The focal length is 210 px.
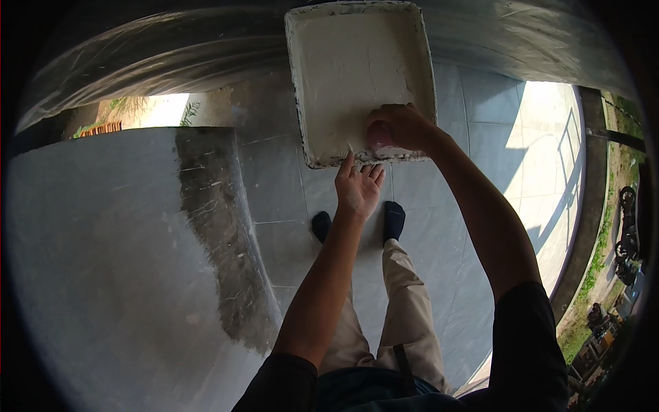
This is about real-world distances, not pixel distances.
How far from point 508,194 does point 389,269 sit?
0.800 meters

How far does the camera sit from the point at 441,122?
76.2 centimetres

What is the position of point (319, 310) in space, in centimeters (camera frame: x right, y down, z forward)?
(-1.3, 13.5, 26.5)

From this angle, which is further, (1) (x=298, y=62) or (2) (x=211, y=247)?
(2) (x=211, y=247)

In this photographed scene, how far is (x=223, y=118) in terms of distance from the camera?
90.3 cm

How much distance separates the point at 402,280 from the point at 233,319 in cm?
69.0

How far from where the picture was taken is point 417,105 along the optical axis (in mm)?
361

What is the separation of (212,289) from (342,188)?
634 mm

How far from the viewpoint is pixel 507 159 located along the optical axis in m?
0.760

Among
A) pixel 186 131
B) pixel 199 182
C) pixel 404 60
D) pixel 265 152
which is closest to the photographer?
pixel 404 60

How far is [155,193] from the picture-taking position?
1.448ft

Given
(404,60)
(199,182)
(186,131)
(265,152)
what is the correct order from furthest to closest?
1. (265,152)
2. (199,182)
3. (186,131)
4. (404,60)

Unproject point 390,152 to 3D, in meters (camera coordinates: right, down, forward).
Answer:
(0.123, -0.117, 0.398)

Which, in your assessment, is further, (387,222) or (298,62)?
(387,222)

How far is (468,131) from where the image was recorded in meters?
0.759

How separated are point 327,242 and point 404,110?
24.4 cm

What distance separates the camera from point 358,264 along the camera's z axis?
1043mm

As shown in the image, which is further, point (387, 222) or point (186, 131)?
point (387, 222)

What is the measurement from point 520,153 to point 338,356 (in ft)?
4.030

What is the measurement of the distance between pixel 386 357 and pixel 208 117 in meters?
1.242

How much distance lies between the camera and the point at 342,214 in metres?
0.350

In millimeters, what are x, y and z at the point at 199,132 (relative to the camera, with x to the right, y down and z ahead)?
(-480, -292, 633)

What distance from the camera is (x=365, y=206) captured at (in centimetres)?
36.5
